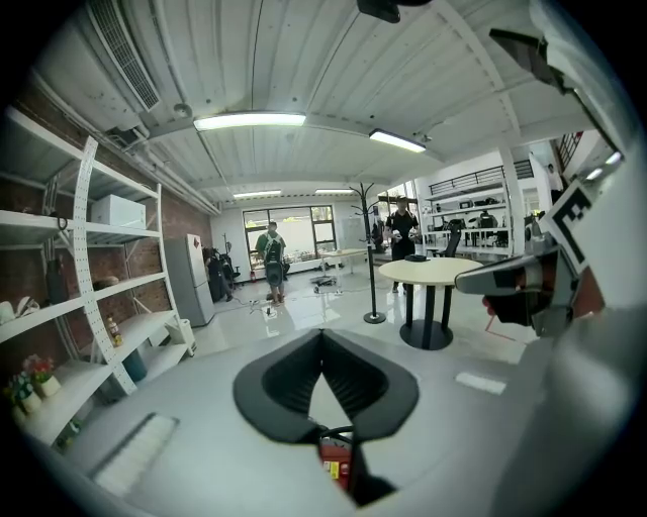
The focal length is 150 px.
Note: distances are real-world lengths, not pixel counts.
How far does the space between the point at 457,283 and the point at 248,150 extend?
315.2cm

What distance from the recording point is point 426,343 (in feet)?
3.650

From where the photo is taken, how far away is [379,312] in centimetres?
194.4

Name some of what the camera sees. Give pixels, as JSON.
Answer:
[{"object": "vacuum", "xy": [335, 466]}]

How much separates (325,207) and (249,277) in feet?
12.127

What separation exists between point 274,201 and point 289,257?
2061mm

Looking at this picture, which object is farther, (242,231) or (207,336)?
(242,231)

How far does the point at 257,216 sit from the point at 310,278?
2.775m

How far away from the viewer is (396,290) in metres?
2.666

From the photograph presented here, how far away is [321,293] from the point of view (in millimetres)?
3142

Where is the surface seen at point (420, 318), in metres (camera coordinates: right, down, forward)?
(1.210, 0.745, 1.624)

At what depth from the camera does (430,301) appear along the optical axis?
1.061 meters

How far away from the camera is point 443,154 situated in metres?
2.690

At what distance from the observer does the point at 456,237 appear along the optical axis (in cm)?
216.7

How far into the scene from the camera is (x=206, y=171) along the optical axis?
7.964 ft

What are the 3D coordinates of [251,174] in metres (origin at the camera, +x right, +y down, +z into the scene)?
(-1.614, -1.933, 3.048)

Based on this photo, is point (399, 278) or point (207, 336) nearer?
point (399, 278)

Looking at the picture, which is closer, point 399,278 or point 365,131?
point 399,278
